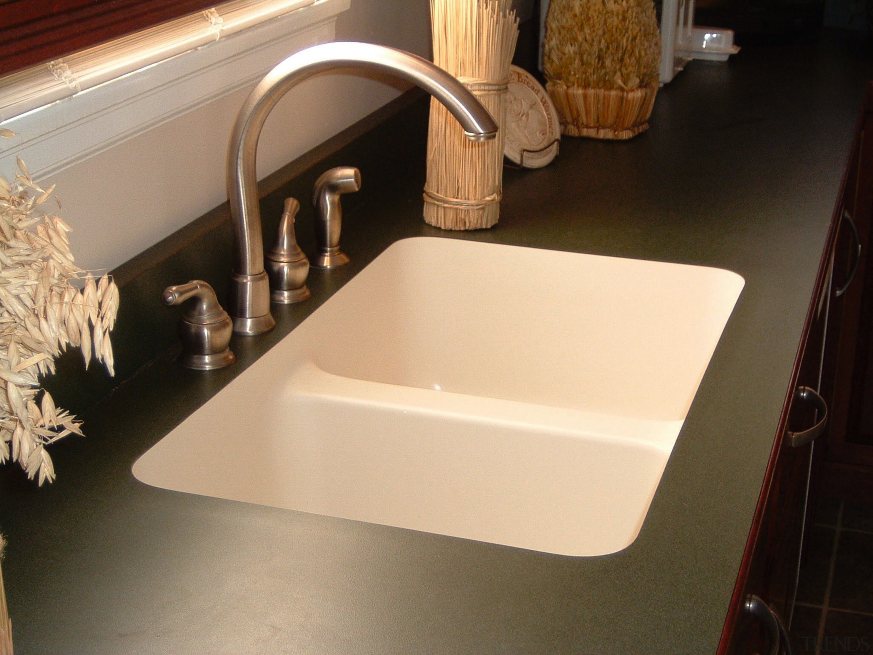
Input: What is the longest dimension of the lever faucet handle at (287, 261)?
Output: 0.4 ft.
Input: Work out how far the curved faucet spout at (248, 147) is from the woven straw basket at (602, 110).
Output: 2.9 ft.
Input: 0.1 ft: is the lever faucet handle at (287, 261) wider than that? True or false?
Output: True.
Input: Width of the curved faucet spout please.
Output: 0.8 ft.
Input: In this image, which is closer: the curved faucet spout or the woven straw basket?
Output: The curved faucet spout.
